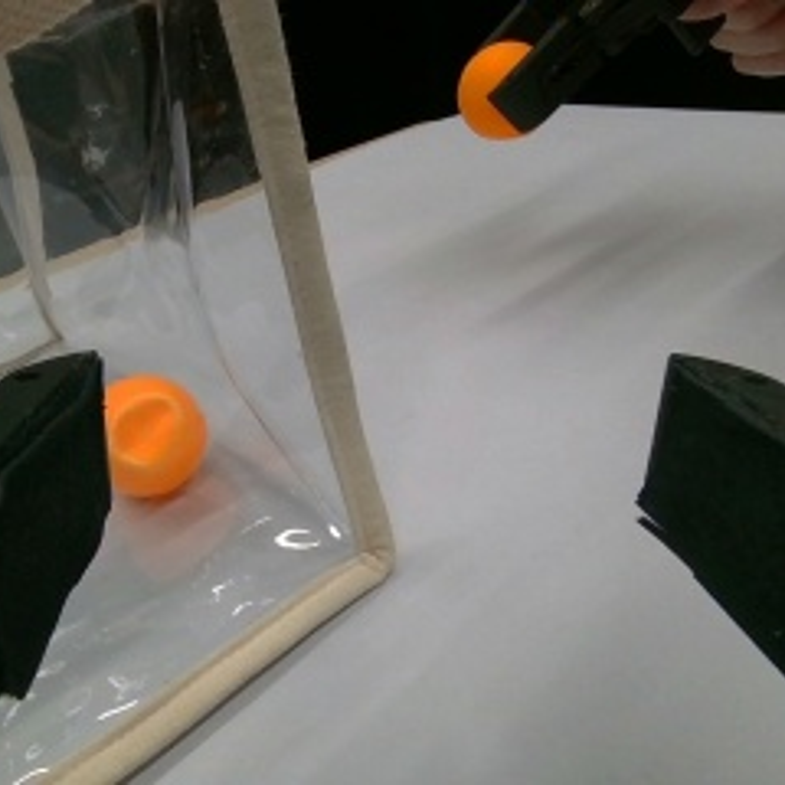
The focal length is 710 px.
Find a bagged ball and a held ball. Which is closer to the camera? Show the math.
Bagged ball: at (158, 436), depth: about 23.0 cm
Held ball: at (488, 80), depth: about 29.6 cm
Compare the depths: 23.0 < 29.6
Answer: bagged ball
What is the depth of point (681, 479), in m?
0.092
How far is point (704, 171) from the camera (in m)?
0.464
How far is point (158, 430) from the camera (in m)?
0.230
